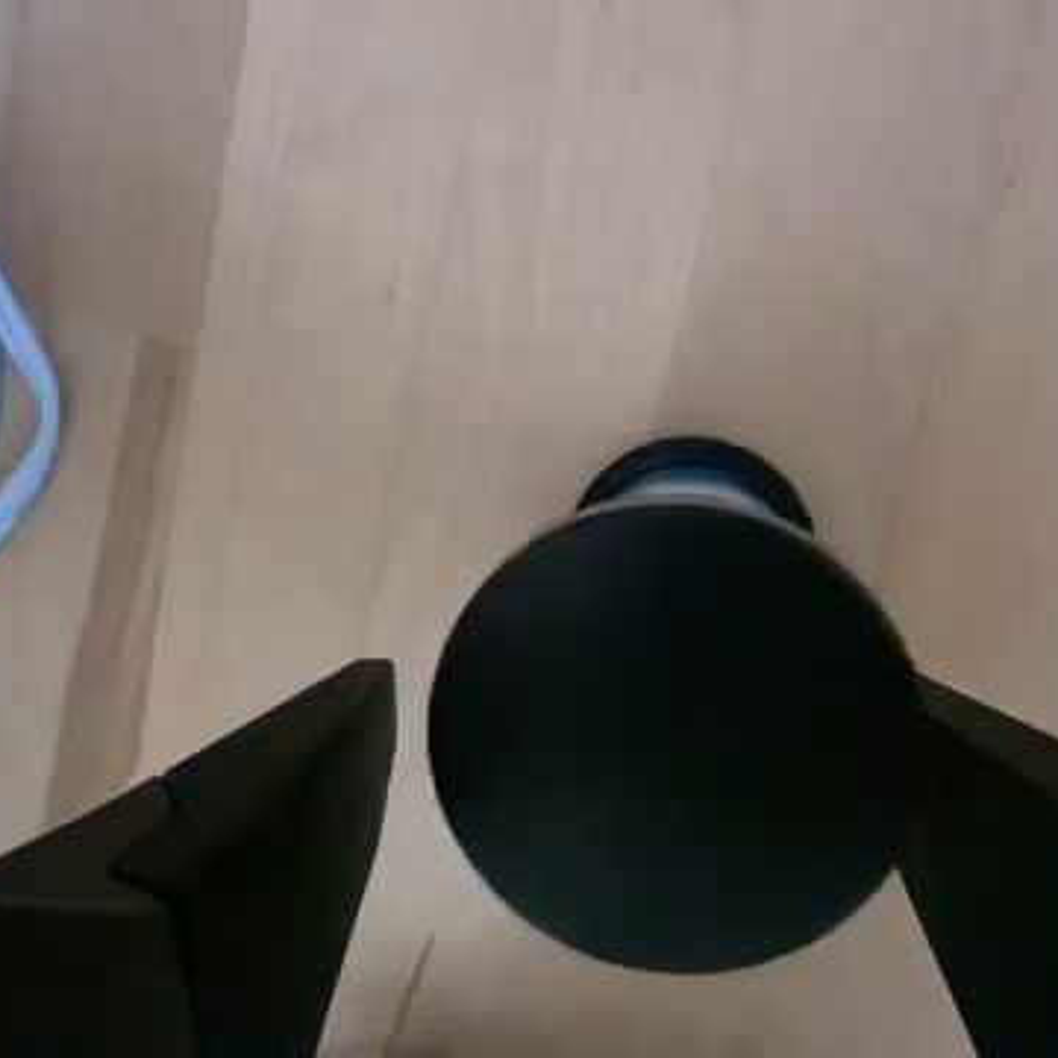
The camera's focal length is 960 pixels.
width (the dark round cap): 0.045 m
the dark round cap distance to camera: 0.089 m
